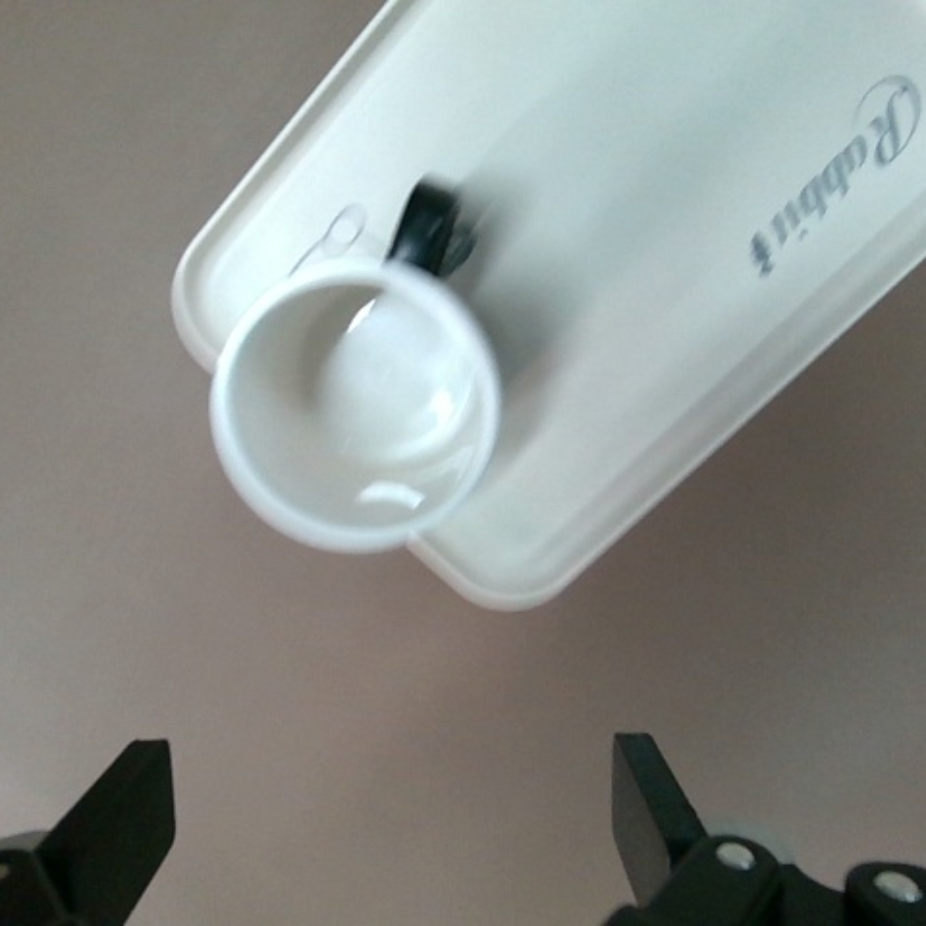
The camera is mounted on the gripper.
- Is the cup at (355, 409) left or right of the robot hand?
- Hmm, left.
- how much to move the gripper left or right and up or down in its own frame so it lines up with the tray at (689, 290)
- Shift 11.4 cm to the right and 12.5 cm up.
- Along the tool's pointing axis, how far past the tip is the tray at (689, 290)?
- The tray at (689, 290): 16.3 cm.
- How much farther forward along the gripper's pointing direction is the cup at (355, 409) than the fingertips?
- 16.9 cm in the pointing direction.
